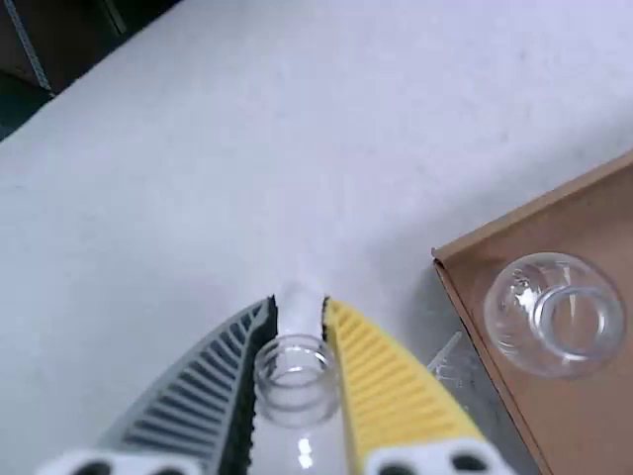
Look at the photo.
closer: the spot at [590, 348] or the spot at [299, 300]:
The spot at [590, 348]
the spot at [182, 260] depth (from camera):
28 cm
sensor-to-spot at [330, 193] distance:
26 cm
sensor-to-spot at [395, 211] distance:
25 cm
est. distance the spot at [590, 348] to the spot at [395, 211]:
12 cm
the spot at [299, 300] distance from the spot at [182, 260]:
8 cm
